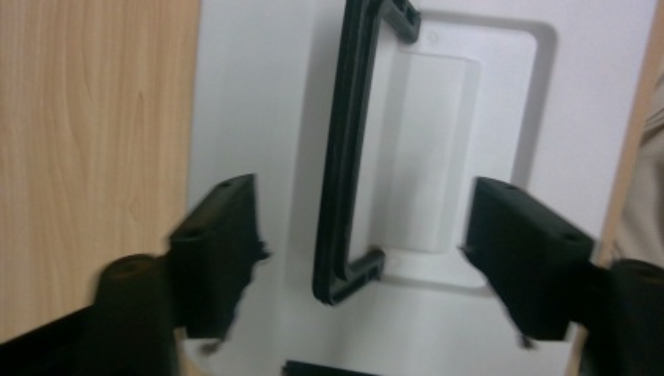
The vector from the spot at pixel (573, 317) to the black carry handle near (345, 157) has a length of 69 mm.
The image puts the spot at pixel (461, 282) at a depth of 144 mm.
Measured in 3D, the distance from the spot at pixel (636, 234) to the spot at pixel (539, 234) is 342 mm.
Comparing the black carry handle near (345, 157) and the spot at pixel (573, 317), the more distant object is the black carry handle near (345, 157).
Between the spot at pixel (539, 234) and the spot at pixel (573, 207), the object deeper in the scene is the spot at pixel (573, 207).
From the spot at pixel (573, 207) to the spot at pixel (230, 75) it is 145 mm.
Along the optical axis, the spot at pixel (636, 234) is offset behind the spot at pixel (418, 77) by 175 mm.
